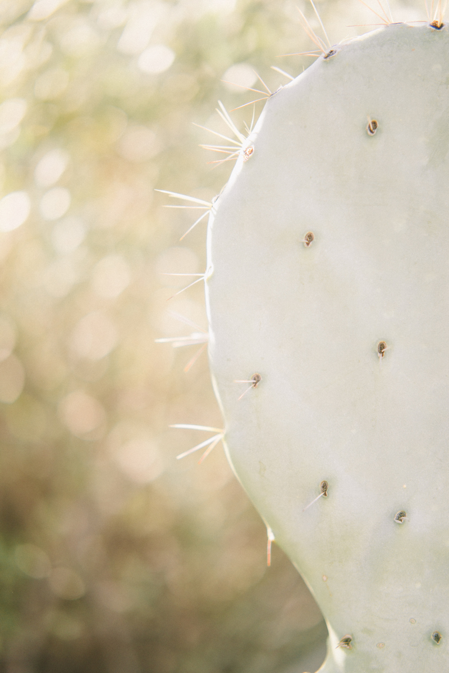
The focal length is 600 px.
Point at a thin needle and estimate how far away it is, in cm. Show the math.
Pixel: (200, 446)
Edges: (176, 458), (222, 434)
Size in the image = √((222 − 176)² + (458 − 434)²) = 52 px
Physical size ≈ 2.3 cm
Depth = focal length × physical size ÷ size in the image = 600 × 2.3 ÷ 52 = 26.5 cm
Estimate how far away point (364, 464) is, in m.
0.259
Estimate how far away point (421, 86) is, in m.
0.249
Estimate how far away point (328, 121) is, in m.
0.253
